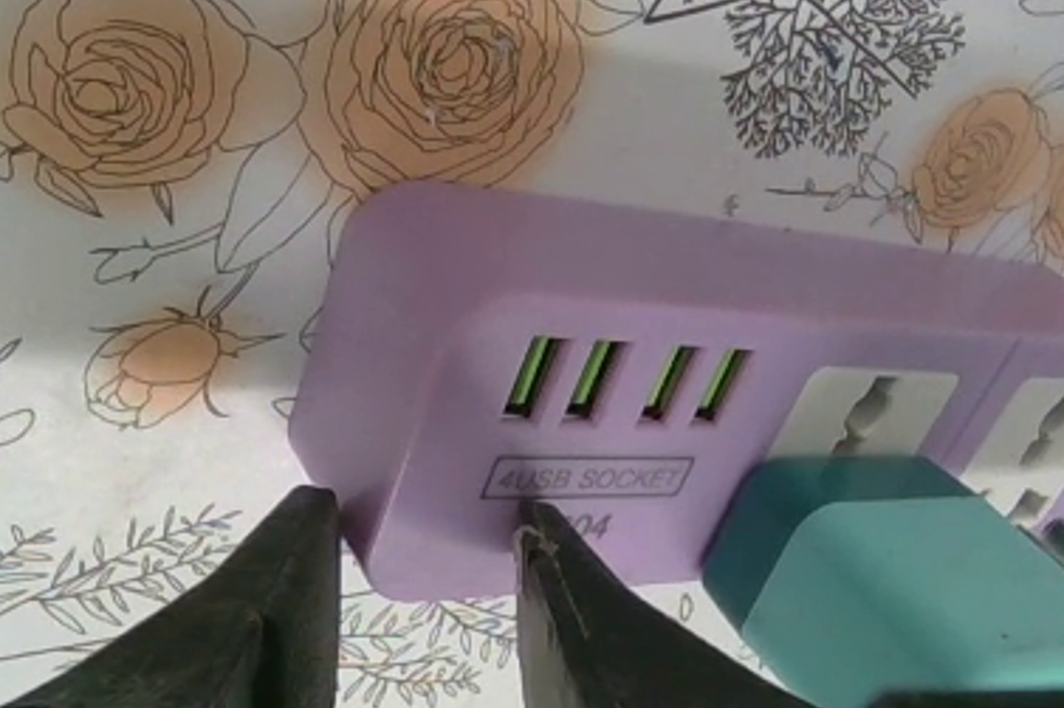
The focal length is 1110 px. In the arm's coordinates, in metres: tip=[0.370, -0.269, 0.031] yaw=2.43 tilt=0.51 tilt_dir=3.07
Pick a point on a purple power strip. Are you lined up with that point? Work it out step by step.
Purple power strip: pixel (452, 275)
Where the gripper would land: (421, 516)
Gap right in the picture ≈ 0.004 m
Gap up in the picture ≈ 0.035 m
Picture right, in the arm's axes = (cos(yaw), sin(yaw)) = (cos(2.43), sin(2.43)) = (-0.757, 0.653)
Picture up, in the arm's axes = (-sin(yaw), cos(yaw)) = (-0.653, -0.757)
Move = gap right × picture right + gap up × picture up = 0.004 × (-0.757, 0.653) + 0.035 × (-0.653, -0.757) = (-0.026, -0.024) m
Target = tip + move = (0.370, -0.269) + (-0.026, -0.024) = (0.344, -0.293) m
Length of the move = √((-0.026)² + (-0.024)²) = 0.035 m
Lined up (within 0.02 m)? 0.035 ≥ 0.02, so no
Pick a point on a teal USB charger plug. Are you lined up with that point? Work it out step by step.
Teal USB charger plug: pixel (870, 579)
Where the gripper would land: (421, 516)
Gap right in the picture ≈ 0.050 m
Gap up in the picture ≈ -0.004 m
Picture right, in the arm's axes = (cos(yaw), sin(yaw)) = (cos(2.43), sin(2.43)) = (-0.757, 0.653)
Picture up, in the arm's axes = (-sin(yaw), cos(yaw)) = (-0.653, -0.757)
Move = gap right × picture right + gap up × picture up = 0.050 × (-0.757, 0.653) + (-0.004) × (-0.653, -0.757) = (-0.035, 0.036) m
Target = tip + move = (0.370, -0.269) + (-0.035, 0.036) = (0.335, -0.233) m
Length of the move = √((-0.035)² + 0.036²) = 0.050 m
Lined up (within 0.02 m)? 0.050 ≥ 0.02, so no
